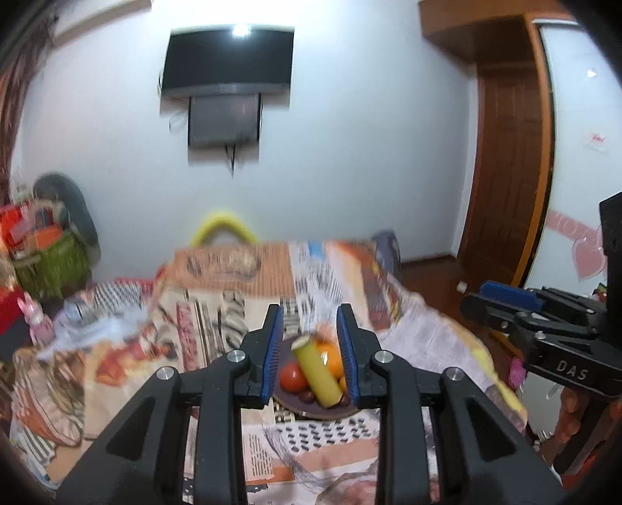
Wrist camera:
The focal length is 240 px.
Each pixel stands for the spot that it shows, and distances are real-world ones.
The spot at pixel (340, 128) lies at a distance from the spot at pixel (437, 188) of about 3.4 feet.
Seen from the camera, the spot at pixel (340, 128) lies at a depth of 4.4 feet.
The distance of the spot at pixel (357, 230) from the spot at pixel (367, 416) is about 4.8 feet.
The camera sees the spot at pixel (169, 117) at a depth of 3.3 feet.
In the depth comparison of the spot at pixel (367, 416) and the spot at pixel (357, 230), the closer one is the spot at pixel (367, 416).
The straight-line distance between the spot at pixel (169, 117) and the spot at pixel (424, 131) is 5.7 feet.
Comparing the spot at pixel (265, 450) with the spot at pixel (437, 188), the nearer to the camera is the spot at pixel (265, 450).
